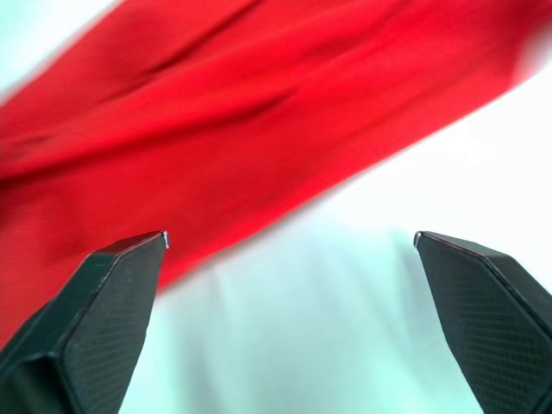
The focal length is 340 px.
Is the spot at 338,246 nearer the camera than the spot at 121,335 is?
No.
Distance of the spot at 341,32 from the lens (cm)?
13.9 cm.
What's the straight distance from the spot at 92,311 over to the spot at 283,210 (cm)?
8.3 cm.
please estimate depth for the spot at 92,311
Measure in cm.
6.0 cm.
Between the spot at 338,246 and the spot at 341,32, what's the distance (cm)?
8.8 cm.
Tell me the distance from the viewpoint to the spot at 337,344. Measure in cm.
11.7 cm.
